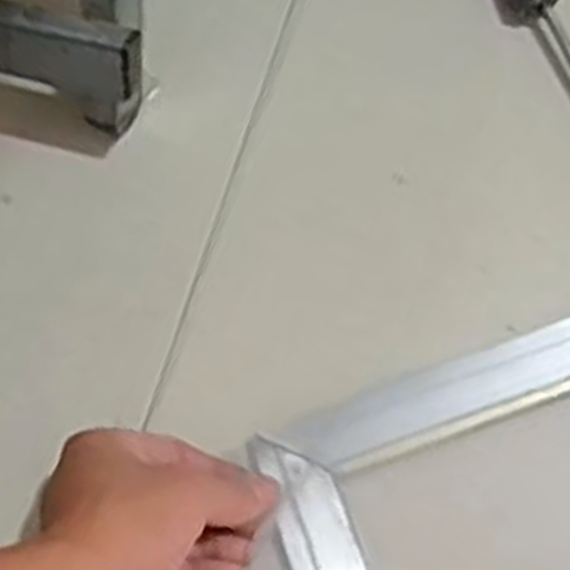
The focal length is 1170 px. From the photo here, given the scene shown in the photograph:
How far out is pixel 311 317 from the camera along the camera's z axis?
1.754 ft

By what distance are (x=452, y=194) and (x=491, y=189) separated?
1.9 centimetres

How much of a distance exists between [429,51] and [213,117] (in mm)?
111

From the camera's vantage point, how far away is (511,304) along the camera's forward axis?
0.532 meters

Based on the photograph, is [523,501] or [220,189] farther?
[220,189]

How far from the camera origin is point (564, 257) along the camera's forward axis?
0.535 m

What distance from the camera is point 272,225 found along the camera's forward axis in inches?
21.71

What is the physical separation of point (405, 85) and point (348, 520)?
8.49 inches

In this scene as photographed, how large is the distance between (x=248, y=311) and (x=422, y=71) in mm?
148

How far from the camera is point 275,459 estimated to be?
0.499m

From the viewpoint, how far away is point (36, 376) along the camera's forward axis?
0.536 meters

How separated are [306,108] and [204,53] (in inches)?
2.29

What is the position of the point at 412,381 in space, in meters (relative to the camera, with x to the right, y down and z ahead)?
(0.057, 0.044, 0.522)

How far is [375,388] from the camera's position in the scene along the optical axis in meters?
0.521

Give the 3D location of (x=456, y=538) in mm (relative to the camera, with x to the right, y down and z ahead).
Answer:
(74, 110, 499)

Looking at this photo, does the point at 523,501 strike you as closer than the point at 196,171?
Yes

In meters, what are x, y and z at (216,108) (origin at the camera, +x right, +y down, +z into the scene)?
(-0.033, -0.085, 0.574)

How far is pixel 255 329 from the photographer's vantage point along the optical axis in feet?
1.754

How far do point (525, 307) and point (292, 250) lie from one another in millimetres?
111

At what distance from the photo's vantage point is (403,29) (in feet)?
1.913
